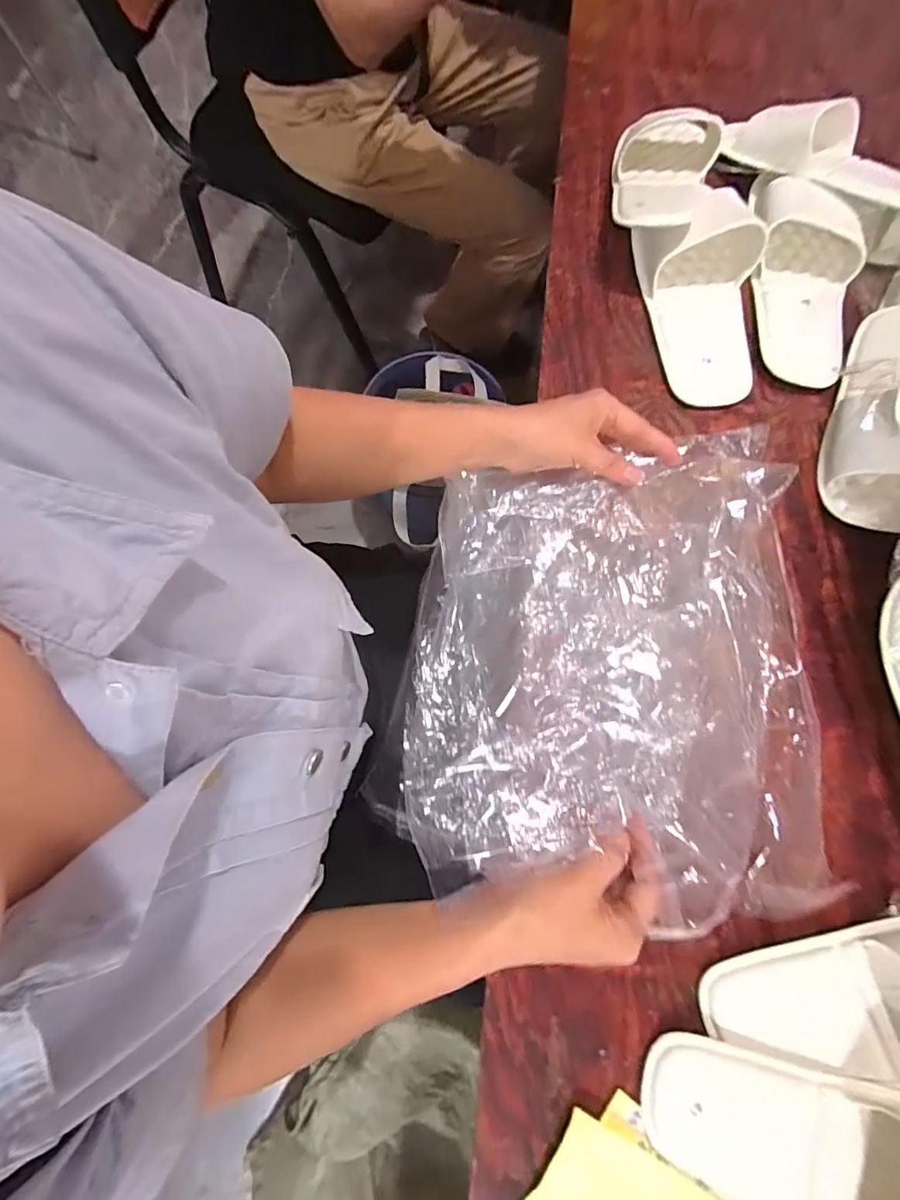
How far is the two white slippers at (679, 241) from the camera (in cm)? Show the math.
Edges: (650, 114), (744, 400)
Real size ≈ 30.6 cm
Size in the image = √((744 − 650)² + (400 − 114)²) = 301 px
Focal length ≈ 500 px
Distance = focal length × real size ÷ size in the image = 500 × 30.6 ÷ 301 = 50.8 cm
